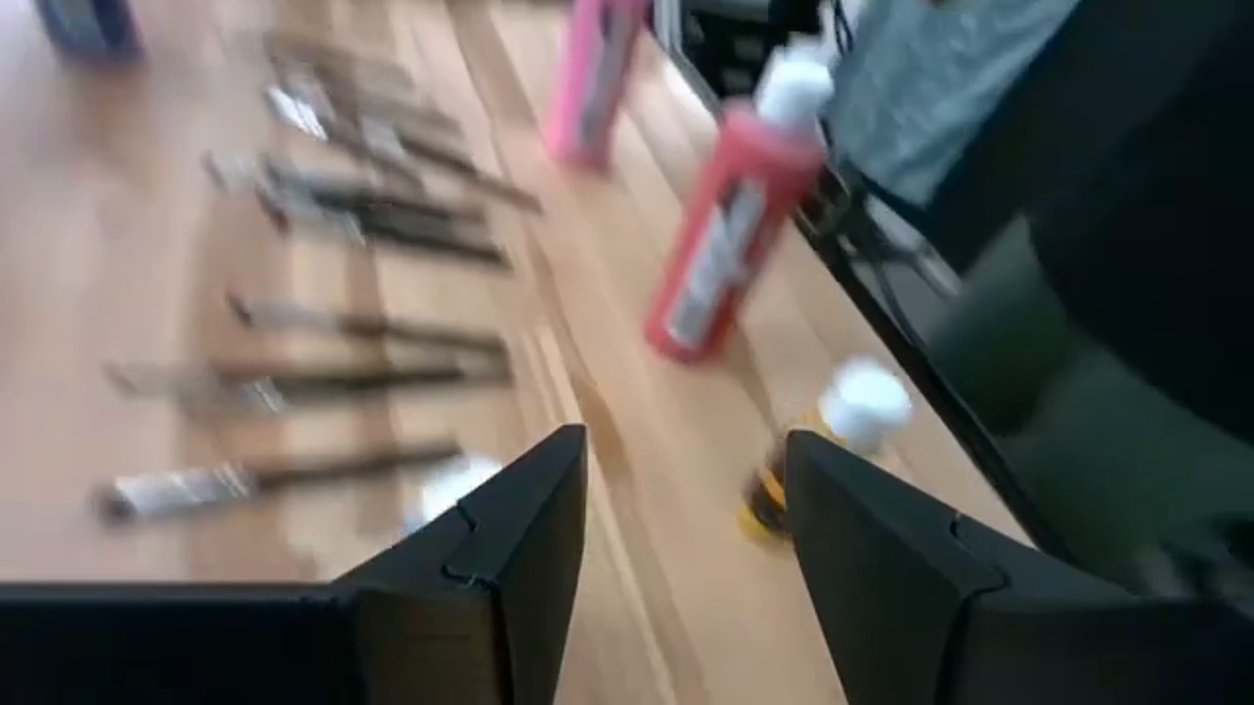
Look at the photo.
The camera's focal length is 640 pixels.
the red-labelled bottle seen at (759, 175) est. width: 4.5 centimetres
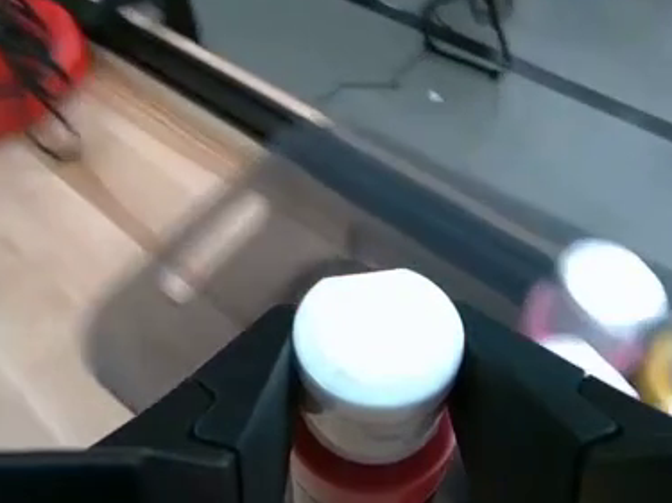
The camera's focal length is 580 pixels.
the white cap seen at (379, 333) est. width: 2.4 centimetres
